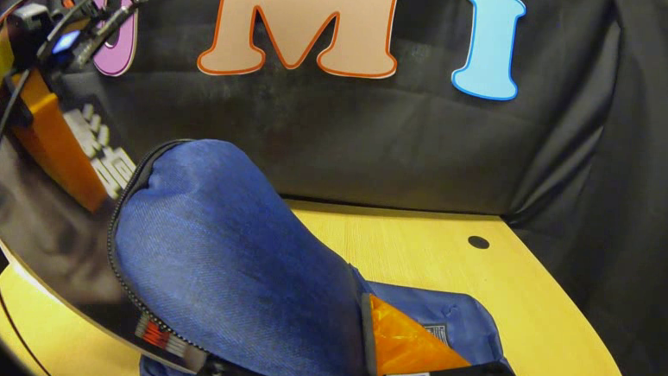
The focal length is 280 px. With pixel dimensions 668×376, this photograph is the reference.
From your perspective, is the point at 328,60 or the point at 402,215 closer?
the point at 328,60

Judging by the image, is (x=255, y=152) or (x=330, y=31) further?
(x=255, y=152)

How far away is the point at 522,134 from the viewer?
50.8 cm

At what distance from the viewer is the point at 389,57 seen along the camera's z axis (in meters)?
0.423

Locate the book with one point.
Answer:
[53,232]

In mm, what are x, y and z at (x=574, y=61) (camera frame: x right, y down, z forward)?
(564, -340, 405)

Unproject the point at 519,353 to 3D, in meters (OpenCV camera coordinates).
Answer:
(0.255, 0.273, 0.262)

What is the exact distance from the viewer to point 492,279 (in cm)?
42.6

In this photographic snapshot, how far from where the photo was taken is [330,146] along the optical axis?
1.695 ft

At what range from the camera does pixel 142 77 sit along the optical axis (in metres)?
0.406

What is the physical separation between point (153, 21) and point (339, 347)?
588 mm

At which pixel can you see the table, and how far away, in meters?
[493,277], 0.430 meters

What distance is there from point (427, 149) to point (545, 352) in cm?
47.7

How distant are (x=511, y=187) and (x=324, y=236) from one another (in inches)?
18.33

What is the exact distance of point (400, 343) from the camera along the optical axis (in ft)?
0.298

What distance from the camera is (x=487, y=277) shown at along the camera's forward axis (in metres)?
0.431

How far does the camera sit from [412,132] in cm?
50.5

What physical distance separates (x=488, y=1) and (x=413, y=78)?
0.845 ft

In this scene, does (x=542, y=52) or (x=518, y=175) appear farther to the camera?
(x=518, y=175)
